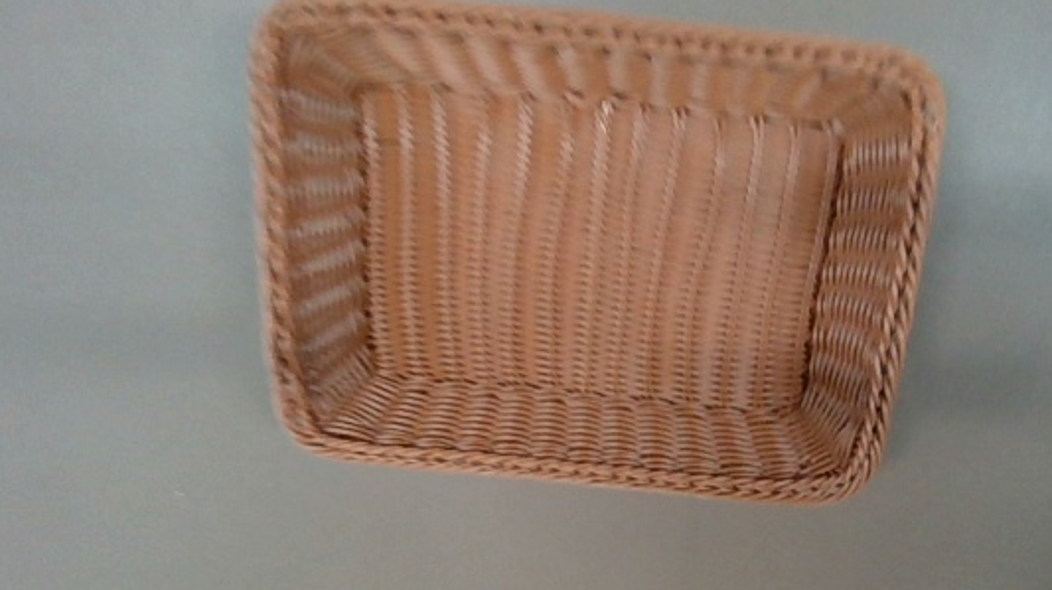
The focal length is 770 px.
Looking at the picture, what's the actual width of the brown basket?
Roughly 244 mm.

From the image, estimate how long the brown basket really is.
Roughly 345 mm.

